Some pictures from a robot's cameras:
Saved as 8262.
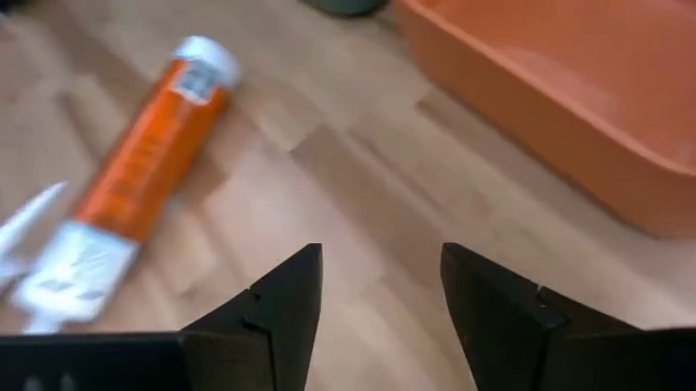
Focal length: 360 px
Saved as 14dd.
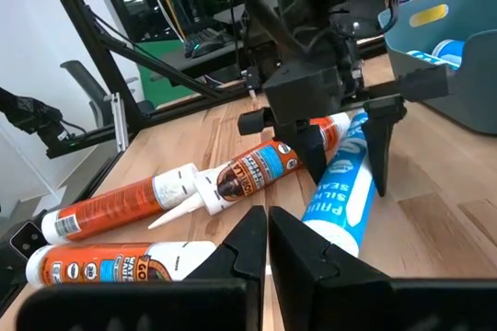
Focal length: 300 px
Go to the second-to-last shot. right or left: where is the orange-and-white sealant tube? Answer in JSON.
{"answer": "left"}

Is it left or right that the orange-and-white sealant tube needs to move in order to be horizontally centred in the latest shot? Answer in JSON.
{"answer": "right"}

